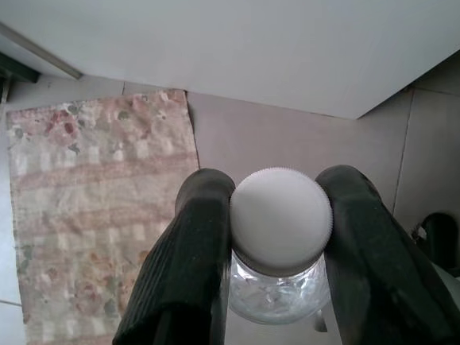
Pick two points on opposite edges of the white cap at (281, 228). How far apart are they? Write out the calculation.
True span ≈ 2.7 cm
Edges: (281, 168), (281, 276)
Apparent span = 276 - 168 = 108 px
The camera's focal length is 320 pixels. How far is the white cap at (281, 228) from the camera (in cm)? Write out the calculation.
Distance from the camera = focal length · true span / apparent span = 320 · 2.7 / 108 = 8.0 cm
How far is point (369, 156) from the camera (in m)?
0.64
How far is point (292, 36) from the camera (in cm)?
33.8
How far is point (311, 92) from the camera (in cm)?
51.9
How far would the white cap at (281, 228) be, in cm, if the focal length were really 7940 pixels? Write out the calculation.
Distance from the camera = focal length · true span / apparent span = 7940 · 2.7 / 108 = 198.5 cm
